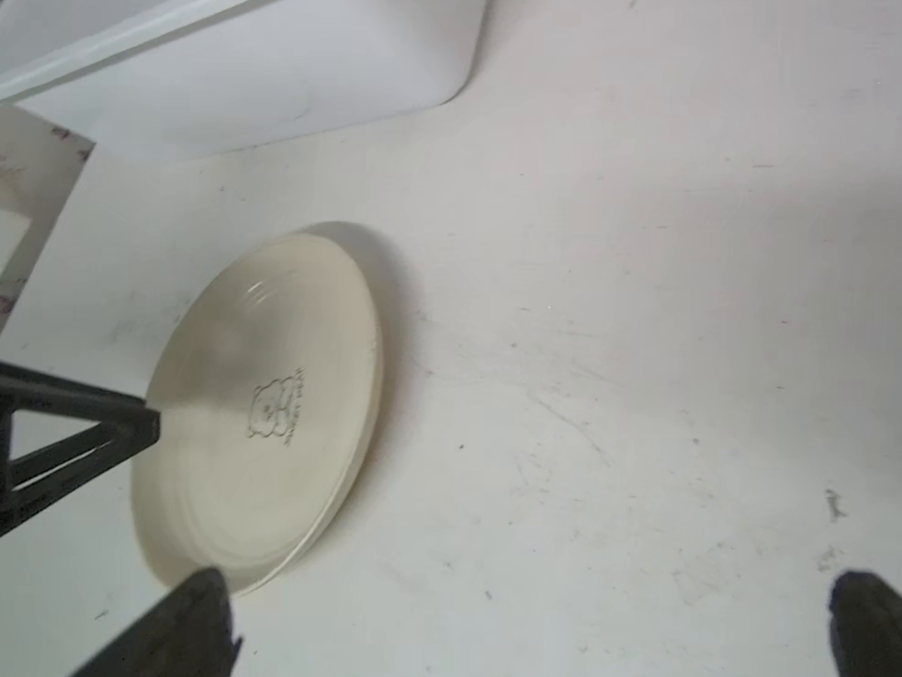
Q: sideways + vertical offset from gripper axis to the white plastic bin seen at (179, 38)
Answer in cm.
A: left 20.8, then up 2.9
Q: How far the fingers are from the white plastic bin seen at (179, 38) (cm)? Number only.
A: 38.4
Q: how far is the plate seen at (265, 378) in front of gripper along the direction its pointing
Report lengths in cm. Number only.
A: 25.8
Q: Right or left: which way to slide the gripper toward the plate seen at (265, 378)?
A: left
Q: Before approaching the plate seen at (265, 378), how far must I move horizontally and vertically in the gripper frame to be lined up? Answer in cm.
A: left 16.6, then down 15.9
